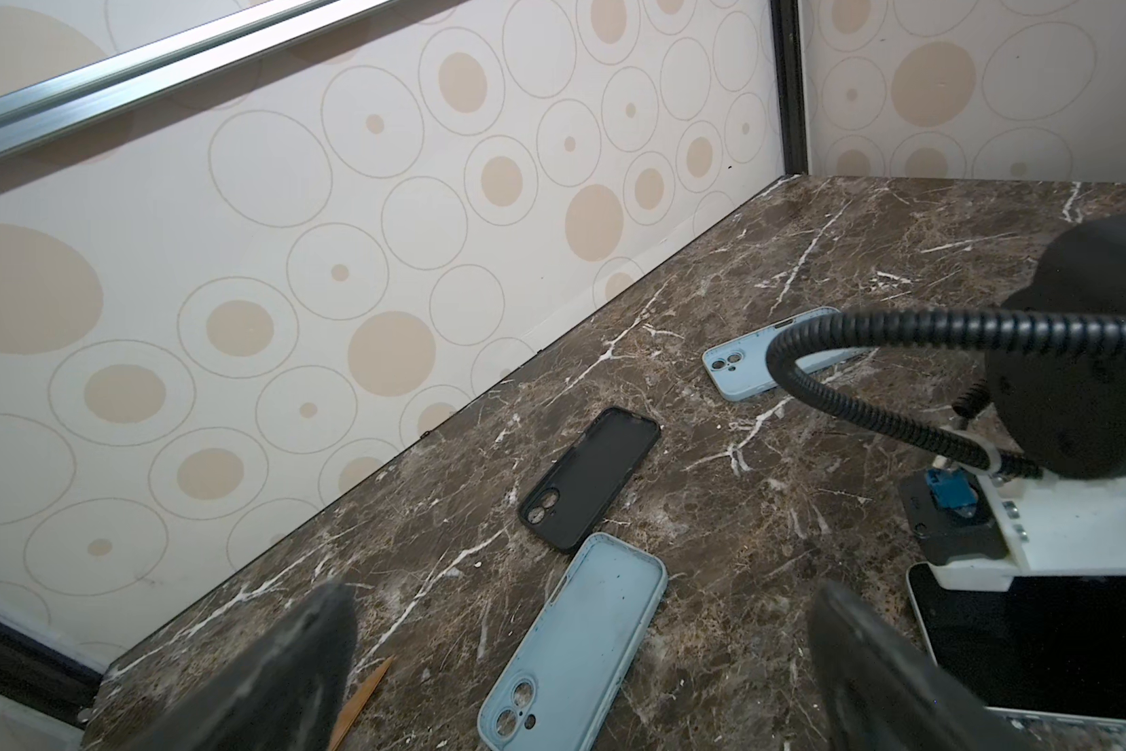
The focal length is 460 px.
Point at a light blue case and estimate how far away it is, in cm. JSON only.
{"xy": [549, 700], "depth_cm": 30.3}
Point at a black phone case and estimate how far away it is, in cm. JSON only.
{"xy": [580, 508], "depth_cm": 41.1}
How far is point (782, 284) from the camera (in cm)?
56.5
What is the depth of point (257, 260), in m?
0.477
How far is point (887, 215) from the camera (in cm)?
60.2
